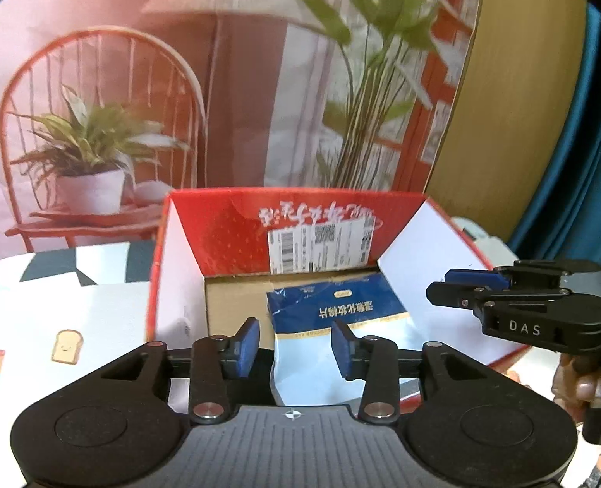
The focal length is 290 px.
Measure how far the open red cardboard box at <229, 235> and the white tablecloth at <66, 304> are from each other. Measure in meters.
0.231 m
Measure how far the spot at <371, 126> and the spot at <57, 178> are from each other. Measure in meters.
0.585 m
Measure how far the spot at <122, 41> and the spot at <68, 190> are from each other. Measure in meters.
0.273 m
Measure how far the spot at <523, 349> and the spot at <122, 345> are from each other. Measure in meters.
0.365 m
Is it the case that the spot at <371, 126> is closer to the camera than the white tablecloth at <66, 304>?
no
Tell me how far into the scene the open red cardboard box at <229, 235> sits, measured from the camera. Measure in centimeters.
29.4 cm
